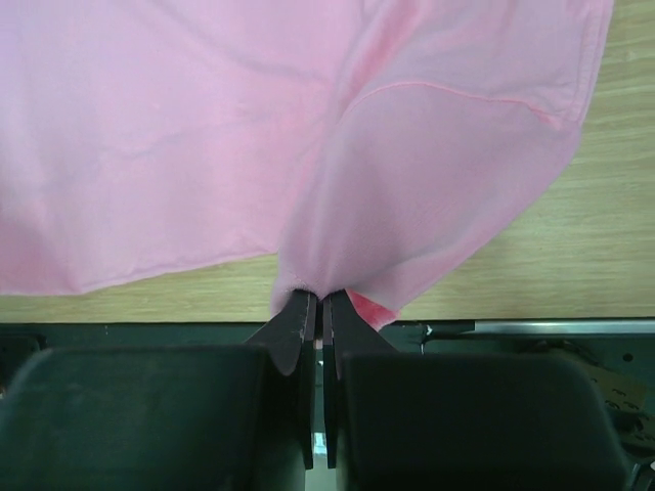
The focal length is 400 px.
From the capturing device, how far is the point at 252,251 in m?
0.37

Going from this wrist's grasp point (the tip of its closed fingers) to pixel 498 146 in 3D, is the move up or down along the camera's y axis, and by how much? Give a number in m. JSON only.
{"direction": "up", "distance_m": 0.085}

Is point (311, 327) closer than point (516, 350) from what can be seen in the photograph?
Yes

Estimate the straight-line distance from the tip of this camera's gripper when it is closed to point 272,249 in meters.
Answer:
0.22

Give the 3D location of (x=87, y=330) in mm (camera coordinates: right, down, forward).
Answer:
(-259, 92, 426)

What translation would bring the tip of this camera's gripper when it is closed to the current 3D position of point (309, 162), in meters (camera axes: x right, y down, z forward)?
(-0.014, -0.088, 0.190)

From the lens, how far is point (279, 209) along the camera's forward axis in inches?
13.92

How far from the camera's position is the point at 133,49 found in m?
0.36

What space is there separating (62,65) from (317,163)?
274mm

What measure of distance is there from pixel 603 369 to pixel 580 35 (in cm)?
22.3

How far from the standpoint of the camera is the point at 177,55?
35.4 centimetres

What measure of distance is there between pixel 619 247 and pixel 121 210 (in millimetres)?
434

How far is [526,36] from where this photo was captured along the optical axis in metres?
0.28

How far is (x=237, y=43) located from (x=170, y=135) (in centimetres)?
10.3

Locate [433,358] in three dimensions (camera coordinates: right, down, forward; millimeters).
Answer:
(9, 10, 35)

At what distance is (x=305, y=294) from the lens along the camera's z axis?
127 mm

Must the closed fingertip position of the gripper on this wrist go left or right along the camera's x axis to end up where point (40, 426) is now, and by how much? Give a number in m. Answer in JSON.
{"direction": "left", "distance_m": 0.020}

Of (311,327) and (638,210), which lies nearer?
(311,327)

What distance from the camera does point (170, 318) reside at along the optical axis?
0.40 meters

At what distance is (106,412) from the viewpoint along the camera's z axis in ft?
0.10

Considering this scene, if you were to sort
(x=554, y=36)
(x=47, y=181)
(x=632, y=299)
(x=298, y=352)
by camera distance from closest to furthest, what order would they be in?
1. (x=298, y=352)
2. (x=554, y=36)
3. (x=632, y=299)
4. (x=47, y=181)

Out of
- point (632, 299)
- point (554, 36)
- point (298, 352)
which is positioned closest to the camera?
point (298, 352)

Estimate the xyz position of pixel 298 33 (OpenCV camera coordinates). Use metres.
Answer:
(-0.025, -0.174, 0.327)

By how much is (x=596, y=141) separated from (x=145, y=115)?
0.38 metres

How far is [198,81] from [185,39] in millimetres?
37

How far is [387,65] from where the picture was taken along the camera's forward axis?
11.40 inches

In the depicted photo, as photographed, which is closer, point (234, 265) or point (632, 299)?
point (632, 299)
